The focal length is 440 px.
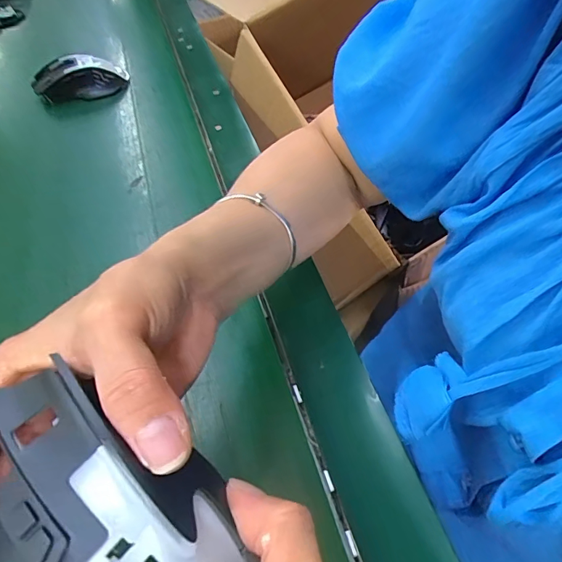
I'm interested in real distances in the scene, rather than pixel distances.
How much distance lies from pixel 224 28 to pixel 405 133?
1.176 m

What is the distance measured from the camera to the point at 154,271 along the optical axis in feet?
0.593

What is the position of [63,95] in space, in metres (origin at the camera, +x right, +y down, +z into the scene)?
(-0.271, -0.231, 0.552)

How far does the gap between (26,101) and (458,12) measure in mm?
543

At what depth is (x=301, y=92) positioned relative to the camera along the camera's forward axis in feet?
2.410

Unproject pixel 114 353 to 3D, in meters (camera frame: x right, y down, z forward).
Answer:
(-0.054, 0.024, 0.145)

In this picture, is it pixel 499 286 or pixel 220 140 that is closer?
pixel 499 286

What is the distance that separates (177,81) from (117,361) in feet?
1.826

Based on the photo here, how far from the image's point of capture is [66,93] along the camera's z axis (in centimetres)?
55.1

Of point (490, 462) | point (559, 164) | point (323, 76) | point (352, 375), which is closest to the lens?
point (559, 164)

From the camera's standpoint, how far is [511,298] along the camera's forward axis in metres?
0.204

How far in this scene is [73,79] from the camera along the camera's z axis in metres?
0.544

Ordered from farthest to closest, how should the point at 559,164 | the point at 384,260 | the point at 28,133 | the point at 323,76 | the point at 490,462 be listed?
the point at 323,76
the point at 28,133
the point at 384,260
the point at 490,462
the point at 559,164

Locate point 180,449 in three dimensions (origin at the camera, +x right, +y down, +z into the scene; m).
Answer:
(-0.031, 0.052, 0.137)

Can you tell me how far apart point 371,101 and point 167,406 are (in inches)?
7.90

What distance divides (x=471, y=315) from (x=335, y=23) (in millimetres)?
564

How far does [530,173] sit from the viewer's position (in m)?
0.186

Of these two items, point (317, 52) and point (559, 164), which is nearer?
point (559, 164)

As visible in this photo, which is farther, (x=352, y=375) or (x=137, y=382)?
(x=352, y=375)

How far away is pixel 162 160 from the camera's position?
0.473 m

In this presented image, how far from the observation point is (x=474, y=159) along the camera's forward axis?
21.1 cm

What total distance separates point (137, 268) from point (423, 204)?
171 mm

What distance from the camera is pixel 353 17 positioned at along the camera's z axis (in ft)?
2.132
